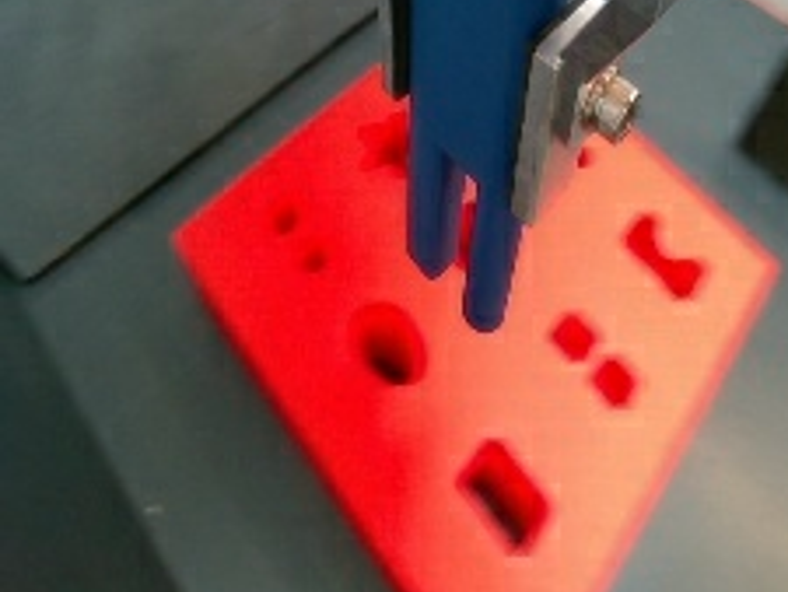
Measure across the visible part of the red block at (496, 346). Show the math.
Real size ≈ 23.6 cm
Edges: (331, 479), (695, 188)
Size in the image = √((695 - 331)² + (479 - 188)²) = 466 px
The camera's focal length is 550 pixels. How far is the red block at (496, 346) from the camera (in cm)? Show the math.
Distance from the camera = focal length · real size / size in the image = 550 · 23.6 / 466 = 27.9 cm
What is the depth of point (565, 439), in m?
0.25
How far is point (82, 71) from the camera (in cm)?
31.6
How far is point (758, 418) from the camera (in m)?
0.32
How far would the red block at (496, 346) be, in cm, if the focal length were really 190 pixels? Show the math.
Distance from the camera = focal length · real size / size in the image = 190 · 23.6 / 466 = 9.6 cm
